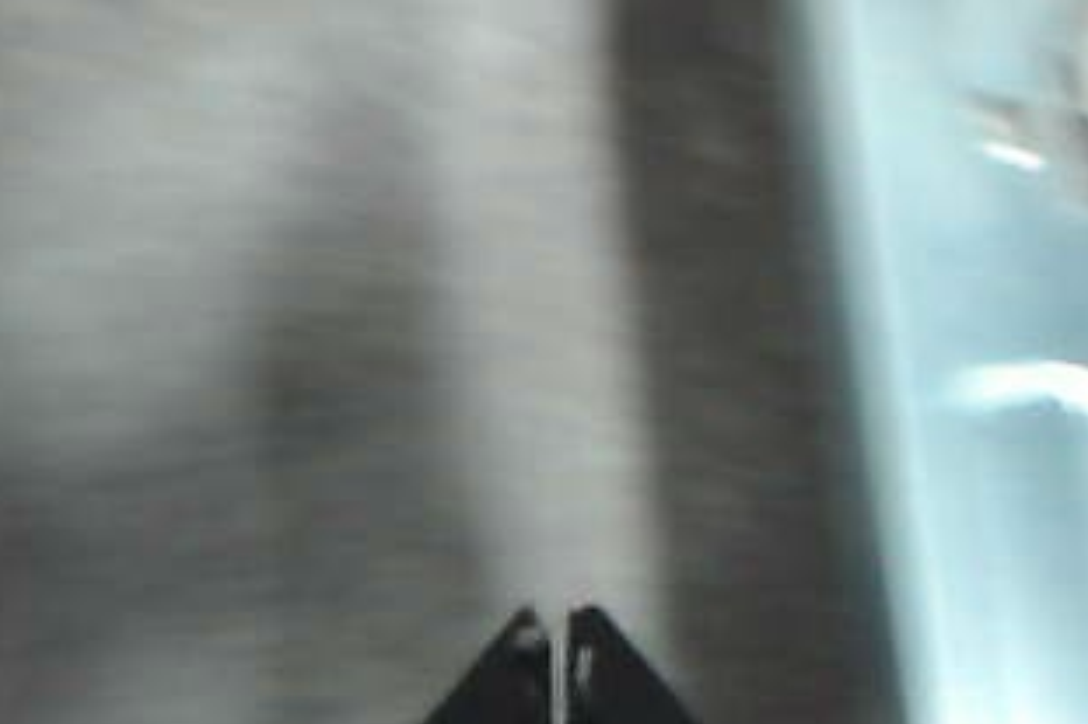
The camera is 13.6 centimetres above the floor.
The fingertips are 1.7 centimetres off the floor.
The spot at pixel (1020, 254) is 4.2 centimetres above the floor.
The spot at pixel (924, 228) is 4.1 centimetres above the floor.
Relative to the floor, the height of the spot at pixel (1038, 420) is 4.2 centimetres.
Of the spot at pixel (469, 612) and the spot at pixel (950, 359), the spot at pixel (950, 359) is higher.
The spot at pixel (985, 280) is 4.2 centimetres above the floor.
